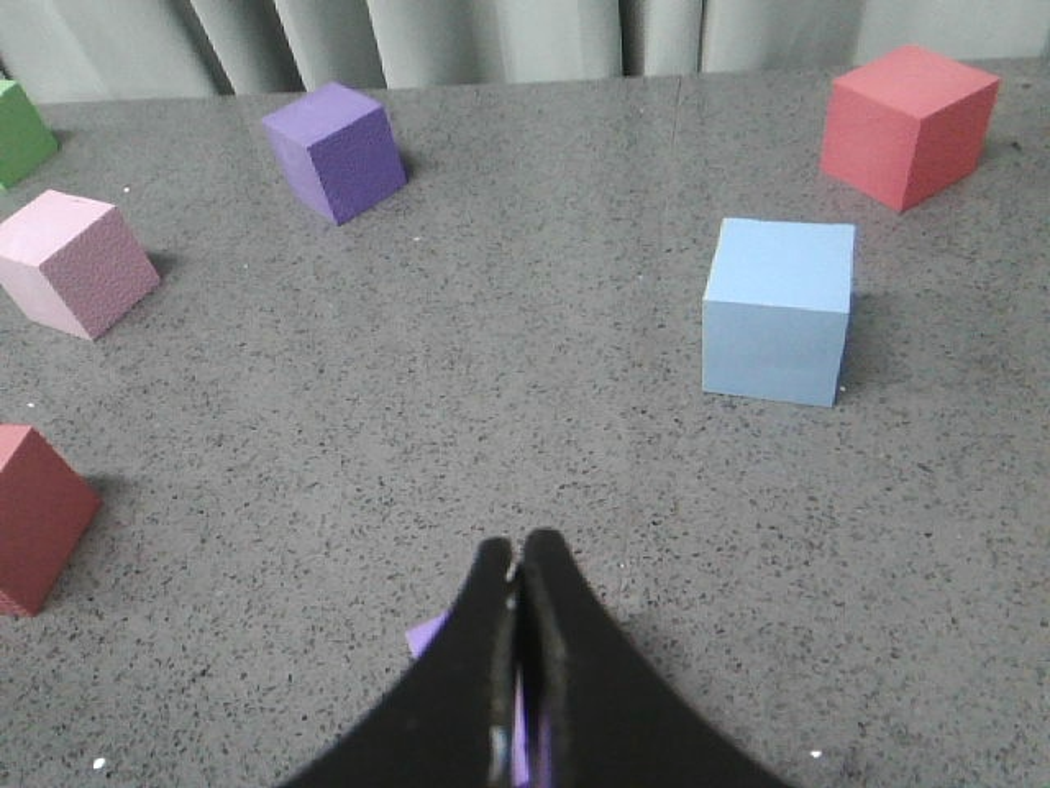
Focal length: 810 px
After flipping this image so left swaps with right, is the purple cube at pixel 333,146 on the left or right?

Right.

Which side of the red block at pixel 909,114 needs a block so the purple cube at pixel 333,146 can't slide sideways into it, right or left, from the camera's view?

Left.

